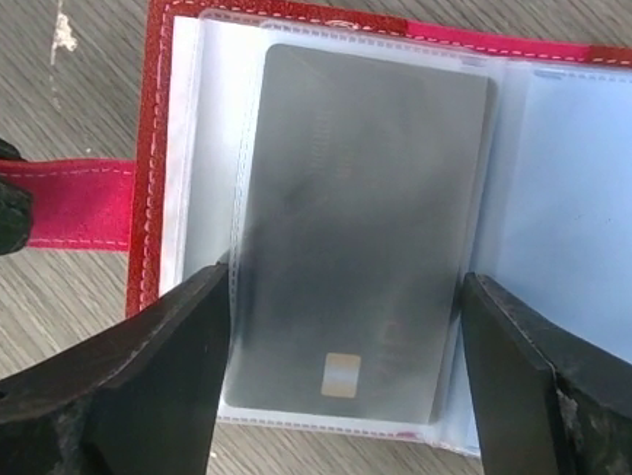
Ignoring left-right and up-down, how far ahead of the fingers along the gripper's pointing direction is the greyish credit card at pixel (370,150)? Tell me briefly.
0.7 inches from the fingertips.
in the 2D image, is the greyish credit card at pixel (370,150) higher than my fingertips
Yes.
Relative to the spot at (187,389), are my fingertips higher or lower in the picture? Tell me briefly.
The fingertips are higher in the picture.
